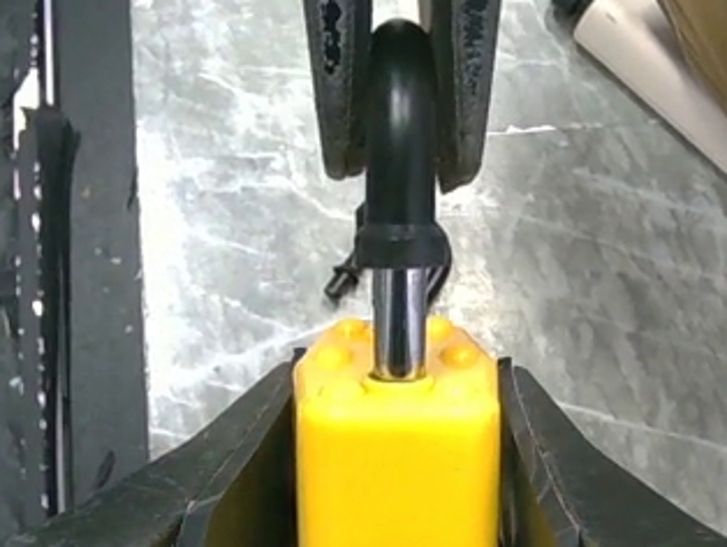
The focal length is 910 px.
I want to know how far the spot at column 371, row 476 is from the camera. Report lengths in m.
=> 0.101 metres
The spot at column 464, row 290 or the spot at column 334, row 147, farther from camera?
=> The spot at column 464, row 290
Compute the depth of the spot at column 105, row 223 in camera coordinates. Report lengths in m.
=> 0.411 metres
Depth of the spot at column 114, row 105 from the viewer? Report lengths in m.
=> 0.423 metres
